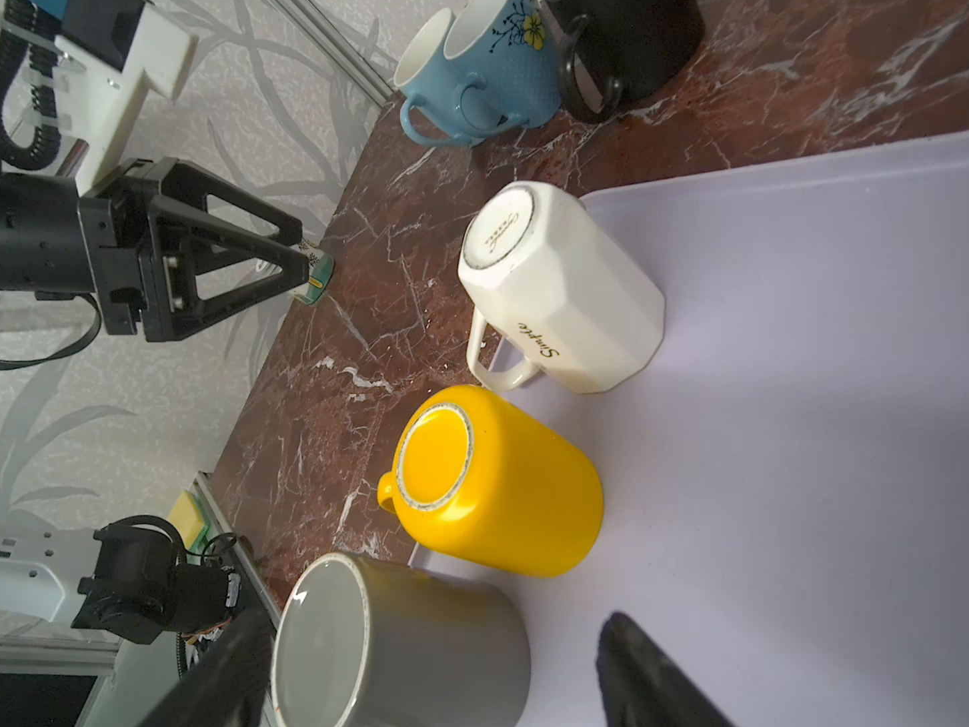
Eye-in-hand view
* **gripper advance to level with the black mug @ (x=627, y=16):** 12.4 inches
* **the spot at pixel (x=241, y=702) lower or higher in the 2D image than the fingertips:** lower
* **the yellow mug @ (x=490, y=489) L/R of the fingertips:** right
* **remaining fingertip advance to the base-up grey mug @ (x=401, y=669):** 2.2 inches
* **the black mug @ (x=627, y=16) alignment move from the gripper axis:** right by 5.6 inches / up by 6.0 inches
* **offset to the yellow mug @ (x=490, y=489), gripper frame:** right by 1.2 inches / down by 1.7 inches / forward by 3.7 inches
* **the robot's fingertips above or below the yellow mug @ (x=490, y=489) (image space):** below
